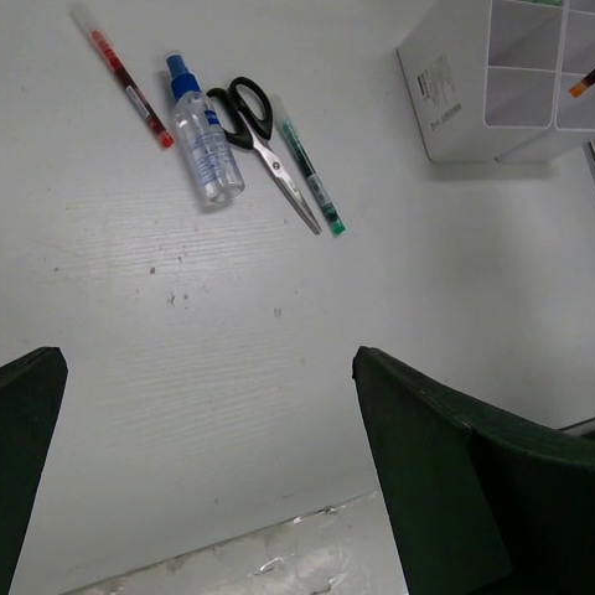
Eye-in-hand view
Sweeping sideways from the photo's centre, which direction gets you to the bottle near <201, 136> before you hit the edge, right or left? Left
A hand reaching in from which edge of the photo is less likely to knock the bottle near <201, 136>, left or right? Right
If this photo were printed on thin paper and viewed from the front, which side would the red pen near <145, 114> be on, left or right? Left
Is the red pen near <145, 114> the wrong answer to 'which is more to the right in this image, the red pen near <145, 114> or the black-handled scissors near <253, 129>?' Yes
